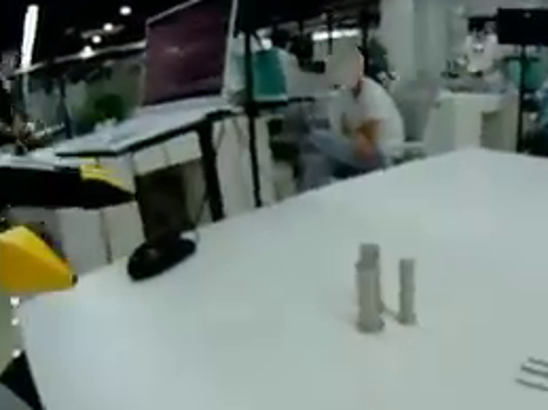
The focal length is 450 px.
Input: Compare the spot at <538, 290> with the spot at <113, 41>: which one is closer to the camera?
Output: the spot at <538, 290>
Input: Quick one: depth of the spot at <81, 233>?
Output: about 6.8 ft
Input: Say the depth of the spot at <307, 273>.
Output: about 1.7 ft
